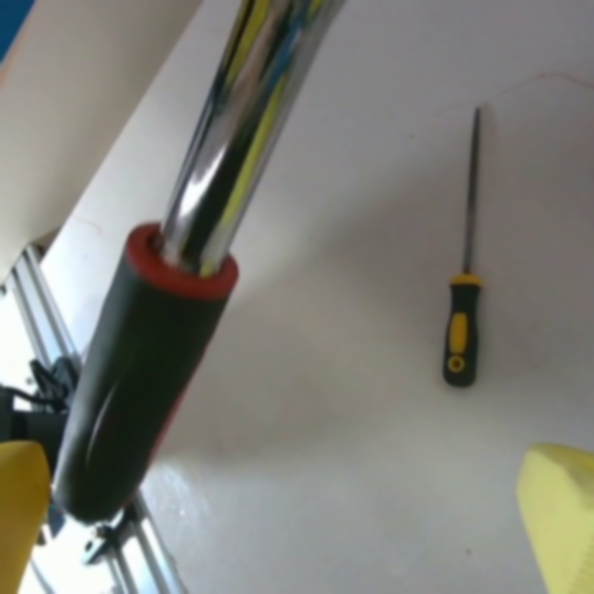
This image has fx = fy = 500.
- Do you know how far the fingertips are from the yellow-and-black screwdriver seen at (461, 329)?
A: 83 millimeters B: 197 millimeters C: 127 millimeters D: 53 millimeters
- B: 197 millimeters
